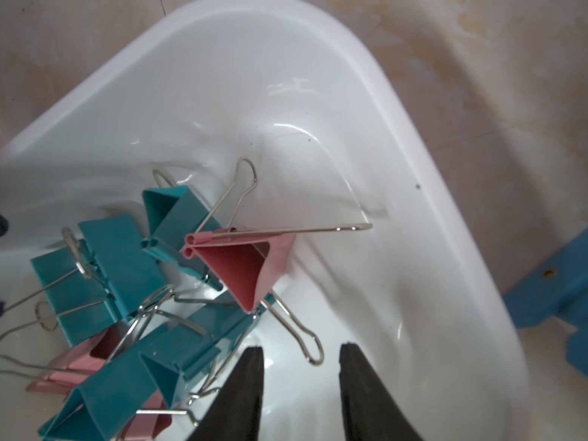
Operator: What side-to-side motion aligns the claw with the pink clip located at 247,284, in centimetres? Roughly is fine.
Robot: left: 2
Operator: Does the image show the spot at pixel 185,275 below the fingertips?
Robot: no
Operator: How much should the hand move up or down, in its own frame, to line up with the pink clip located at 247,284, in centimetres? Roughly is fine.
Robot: up: 3
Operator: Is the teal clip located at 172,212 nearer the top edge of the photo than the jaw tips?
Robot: yes
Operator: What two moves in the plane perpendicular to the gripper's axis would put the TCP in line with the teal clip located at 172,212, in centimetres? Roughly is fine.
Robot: left: 5 / up: 5
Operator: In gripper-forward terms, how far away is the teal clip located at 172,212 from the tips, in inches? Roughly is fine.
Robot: 1
